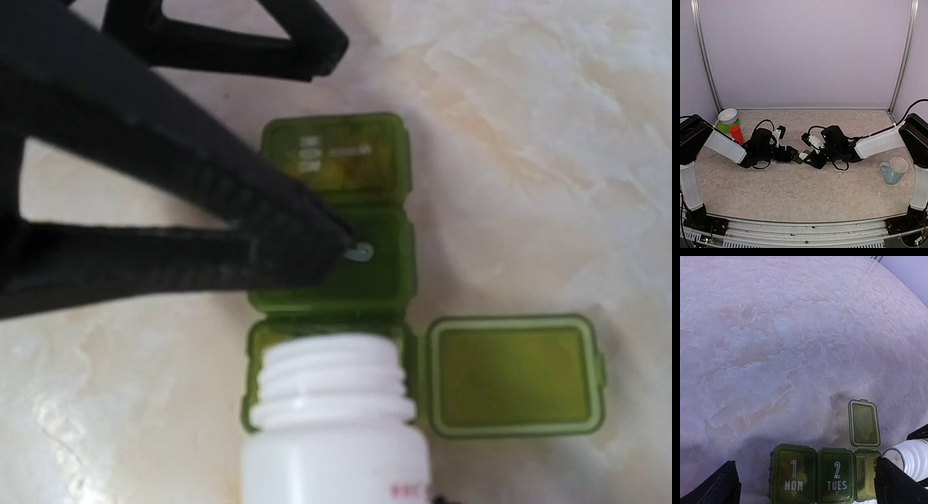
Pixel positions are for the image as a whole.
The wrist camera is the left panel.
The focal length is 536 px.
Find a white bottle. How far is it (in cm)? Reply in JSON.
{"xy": [331, 420], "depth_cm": 8.2}
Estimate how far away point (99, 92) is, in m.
0.062
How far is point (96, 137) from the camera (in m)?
0.066
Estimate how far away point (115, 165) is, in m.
0.070
